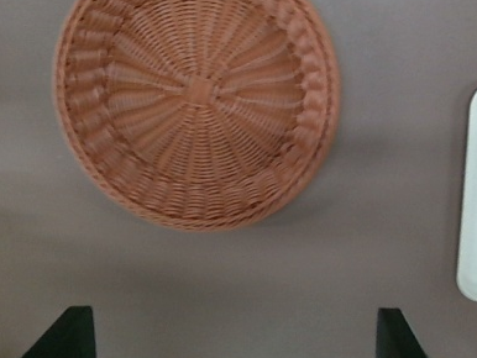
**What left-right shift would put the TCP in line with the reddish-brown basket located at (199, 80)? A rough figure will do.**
Left 7 cm

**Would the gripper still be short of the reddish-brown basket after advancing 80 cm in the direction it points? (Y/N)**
N

